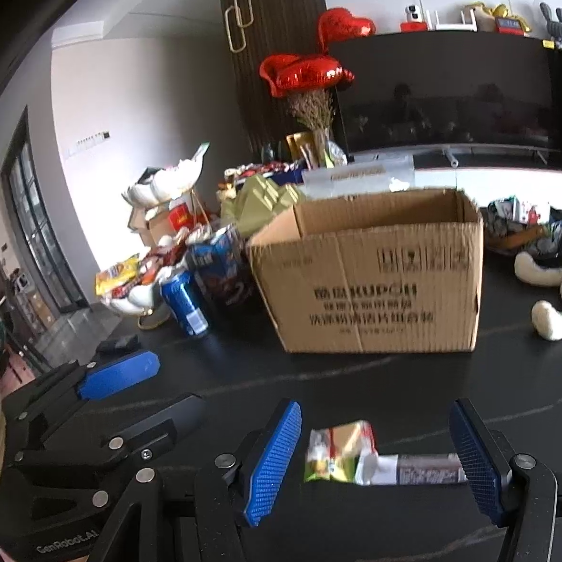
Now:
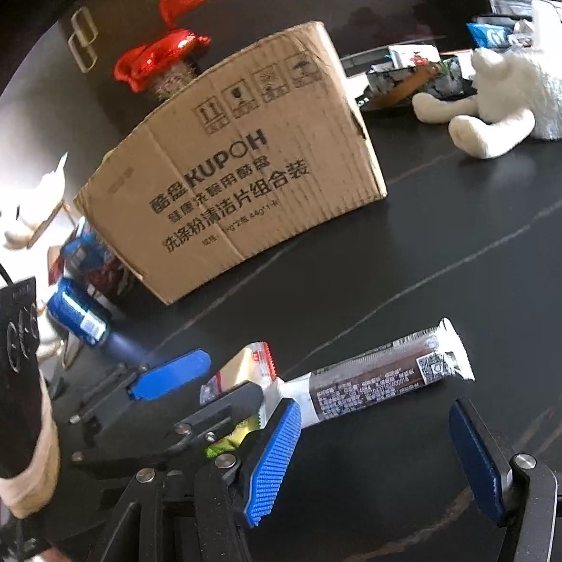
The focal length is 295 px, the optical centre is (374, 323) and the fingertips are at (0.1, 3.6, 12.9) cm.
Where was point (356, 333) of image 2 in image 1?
[429, 440]
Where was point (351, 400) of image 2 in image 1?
[418, 478]
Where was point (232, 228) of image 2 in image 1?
[366, 332]
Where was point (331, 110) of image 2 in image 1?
[465, 290]
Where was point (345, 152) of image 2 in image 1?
[461, 318]
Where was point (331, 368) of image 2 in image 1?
[411, 457]
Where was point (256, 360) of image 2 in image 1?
[363, 434]
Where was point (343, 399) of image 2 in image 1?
[414, 476]
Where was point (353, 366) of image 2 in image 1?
[425, 461]
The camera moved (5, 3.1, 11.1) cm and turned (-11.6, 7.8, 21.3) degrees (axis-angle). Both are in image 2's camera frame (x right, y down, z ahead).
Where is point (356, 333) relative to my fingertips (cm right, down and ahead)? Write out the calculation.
In image 1: (429, 440)
Lens distortion: too large to triangulate
Estimated depth ~ 16.2 cm
Right of the camera = (x - centre x) * depth / focal length = (356 - 374) * 16.2 / 295 = -1.0 cm
Down from the camera = (y - centre y) * depth / focal length = (333 - 323) * 16.2 / 295 = 0.5 cm
From the fingertips = (right, down, depth) - fingertips = (-1.0, 0.5, 16.2) - (0.1, 3.6, 12.9) = (-1.1, -3.1, 3.3) cm
Would the fingertips close on that exact spot? no
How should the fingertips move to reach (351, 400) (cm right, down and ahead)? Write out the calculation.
In image 1: (418, 478)
Lens distortion: too large to triangulate
Estimated depth ~ 12.7 cm
Right of the camera = (x - centre x) * depth / focal length = (351 - 374) * 12.7 / 295 = -1.0 cm
Down from the camera = (y - centre y) * depth / focal length = (400 - 323) * 12.7 / 295 = 3.3 cm
From the fingertips = (right, down, depth) - fingertips = (-1.0, 3.3, 12.7) - (0.1, 3.6, 12.9) = (-1.1, -0.3, -0.2) cm
Would the fingertips close on that exact spot? yes
